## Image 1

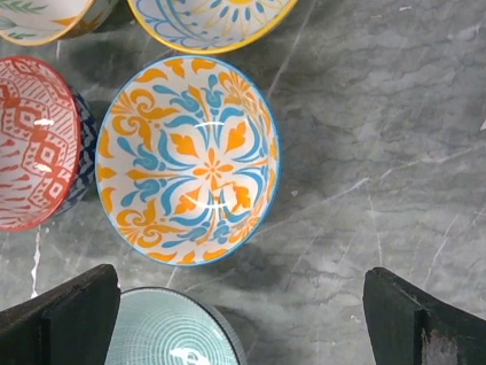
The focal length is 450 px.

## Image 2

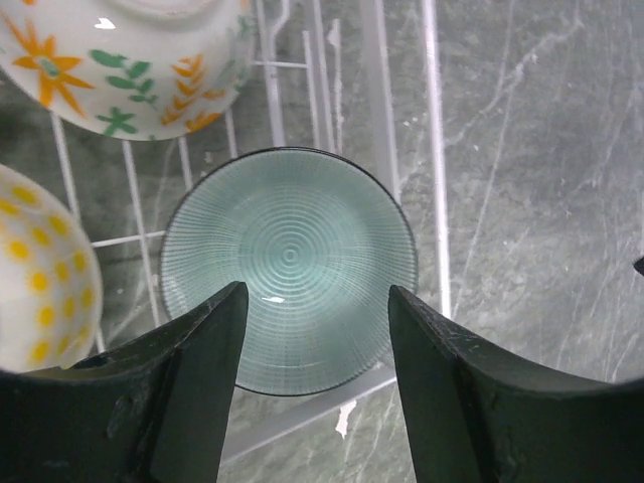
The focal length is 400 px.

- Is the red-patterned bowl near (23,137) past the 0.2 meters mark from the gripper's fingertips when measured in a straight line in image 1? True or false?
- True.
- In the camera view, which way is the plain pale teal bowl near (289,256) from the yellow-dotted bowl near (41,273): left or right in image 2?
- Right.
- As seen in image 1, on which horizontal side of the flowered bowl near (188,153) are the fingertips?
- Right.
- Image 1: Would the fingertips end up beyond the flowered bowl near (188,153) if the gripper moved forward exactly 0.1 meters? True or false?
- False.
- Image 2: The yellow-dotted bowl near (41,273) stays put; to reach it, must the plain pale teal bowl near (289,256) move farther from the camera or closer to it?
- Closer.
